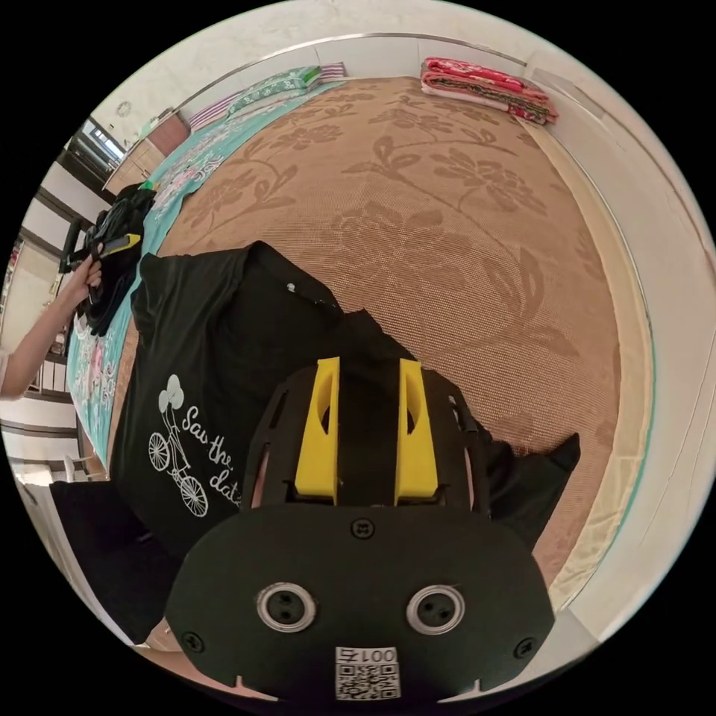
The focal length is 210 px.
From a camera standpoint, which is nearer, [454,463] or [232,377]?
[454,463]

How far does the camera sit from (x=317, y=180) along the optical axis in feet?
0.791

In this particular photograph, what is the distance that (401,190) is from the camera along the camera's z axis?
21.6 cm

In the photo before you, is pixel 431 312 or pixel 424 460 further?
pixel 431 312

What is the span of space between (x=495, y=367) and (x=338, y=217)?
0.797ft

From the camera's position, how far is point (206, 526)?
0.177m

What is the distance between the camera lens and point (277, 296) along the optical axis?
8.26 inches

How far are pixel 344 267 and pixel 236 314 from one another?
0.136m

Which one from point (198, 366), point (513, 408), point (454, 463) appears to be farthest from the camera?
point (198, 366)

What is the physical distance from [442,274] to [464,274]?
0.079 feet

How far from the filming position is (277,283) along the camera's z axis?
0.697ft

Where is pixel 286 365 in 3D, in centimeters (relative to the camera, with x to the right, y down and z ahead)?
(-7.1, 0.0, 19.6)

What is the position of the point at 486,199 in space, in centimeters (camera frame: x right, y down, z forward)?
(17.4, -22.6, 20.1)

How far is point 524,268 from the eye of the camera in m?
0.180

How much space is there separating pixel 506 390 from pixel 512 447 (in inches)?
2.13

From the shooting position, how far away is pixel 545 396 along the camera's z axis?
0.511 ft

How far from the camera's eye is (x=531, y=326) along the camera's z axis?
169 millimetres

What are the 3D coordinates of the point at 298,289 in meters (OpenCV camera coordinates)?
(-0.064, -0.079, 0.206)

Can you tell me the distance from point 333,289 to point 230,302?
0.130m

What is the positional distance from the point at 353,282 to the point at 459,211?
0.556 ft

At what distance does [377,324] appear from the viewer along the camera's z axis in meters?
0.187

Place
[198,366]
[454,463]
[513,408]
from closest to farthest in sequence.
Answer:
1. [454,463]
2. [513,408]
3. [198,366]

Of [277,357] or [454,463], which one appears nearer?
[454,463]
